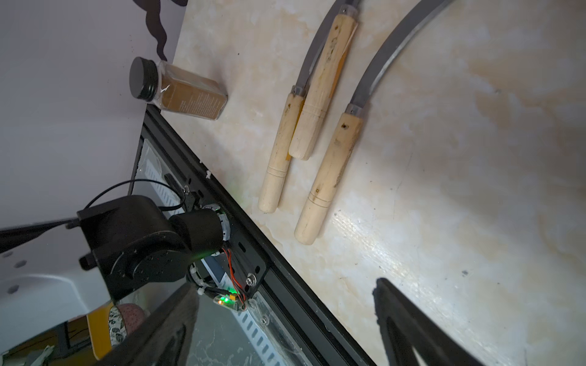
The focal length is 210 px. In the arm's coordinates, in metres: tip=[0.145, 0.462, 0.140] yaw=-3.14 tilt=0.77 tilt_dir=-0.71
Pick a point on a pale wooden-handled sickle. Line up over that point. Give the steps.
Pale wooden-handled sickle: at (346, 132)
Spot straight below the gripper: (365, 236)
Offset right in the picture ≈ -0.010 m
Offset up in the picture ≈ 0.090 m
Picture right, in the arm's axes = (cos(yaw), sin(yaw)) = (cos(-3.14), sin(-3.14)) = (-1.000, -0.002)
Picture up, in the arm's axes = (-sin(yaw), cos(yaw)) = (0.002, -1.000)
Move = offset right · picture right + offset up · picture up = -0.010 · (-1.000, -0.002) + 0.090 · (0.002, -1.000) = (0.010, -0.090) m
Target = tip + move = (0.145, 0.462) + (0.010, -0.090) = (0.155, 0.372) m
Length of the move = √(0.010² + (-0.090)²) = 0.091 m
Lined up already (within 0.02 m)? 0.091 ≥ 0.02, so no
